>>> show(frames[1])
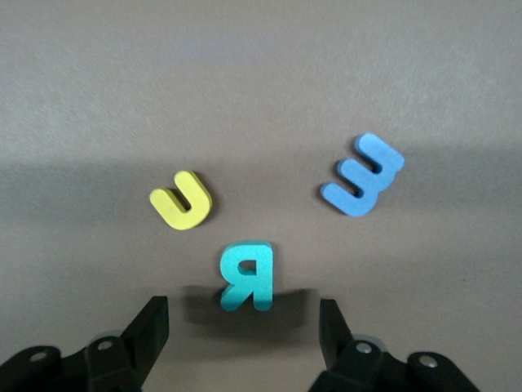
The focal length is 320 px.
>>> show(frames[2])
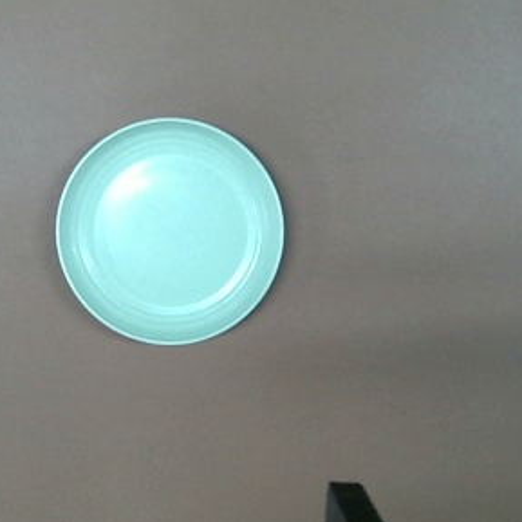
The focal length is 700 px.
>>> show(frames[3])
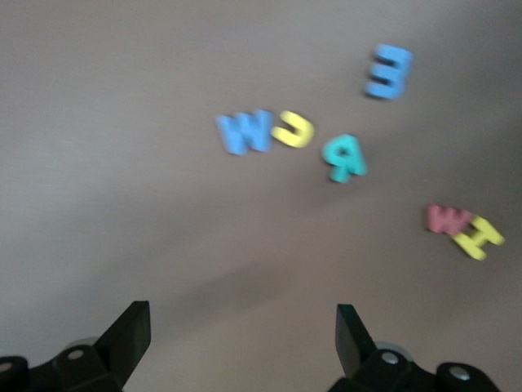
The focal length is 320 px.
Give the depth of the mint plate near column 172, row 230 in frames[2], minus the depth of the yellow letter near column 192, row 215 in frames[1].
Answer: 484 mm
